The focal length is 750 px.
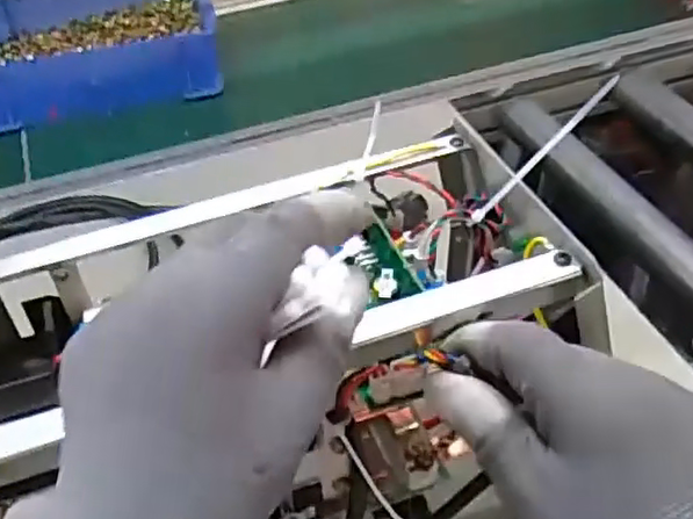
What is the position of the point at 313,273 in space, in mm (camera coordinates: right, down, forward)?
(-10, 4, 234)

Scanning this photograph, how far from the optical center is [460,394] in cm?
29.5

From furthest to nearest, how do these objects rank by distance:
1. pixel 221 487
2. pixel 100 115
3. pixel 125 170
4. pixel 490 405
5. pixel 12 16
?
pixel 12 16
pixel 100 115
pixel 125 170
pixel 490 405
pixel 221 487

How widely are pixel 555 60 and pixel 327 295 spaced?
2.652ft

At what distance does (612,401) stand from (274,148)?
0.60m

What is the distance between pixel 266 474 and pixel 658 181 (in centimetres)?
124.2

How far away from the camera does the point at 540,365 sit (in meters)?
0.27

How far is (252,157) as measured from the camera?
0.80 metres

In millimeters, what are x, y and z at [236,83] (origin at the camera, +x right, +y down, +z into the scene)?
(-143, -228, 958)

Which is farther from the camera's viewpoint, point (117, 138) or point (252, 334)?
point (117, 138)

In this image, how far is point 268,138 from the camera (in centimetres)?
82.0

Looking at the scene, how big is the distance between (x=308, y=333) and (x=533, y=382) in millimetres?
87

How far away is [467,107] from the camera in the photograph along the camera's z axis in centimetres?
88.1

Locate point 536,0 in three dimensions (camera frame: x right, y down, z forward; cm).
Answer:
(26.9, -36.7, 106.8)

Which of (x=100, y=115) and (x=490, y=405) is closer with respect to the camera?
(x=490, y=405)

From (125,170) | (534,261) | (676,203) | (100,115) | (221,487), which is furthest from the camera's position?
(676,203)

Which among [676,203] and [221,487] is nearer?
[221,487]

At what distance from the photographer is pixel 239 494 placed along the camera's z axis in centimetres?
21.0

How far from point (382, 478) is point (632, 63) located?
73.0 centimetres

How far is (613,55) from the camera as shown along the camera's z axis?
3.098 ft

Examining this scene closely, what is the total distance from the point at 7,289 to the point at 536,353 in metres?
0.26

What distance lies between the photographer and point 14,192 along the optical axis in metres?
0.75

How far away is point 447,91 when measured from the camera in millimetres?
896
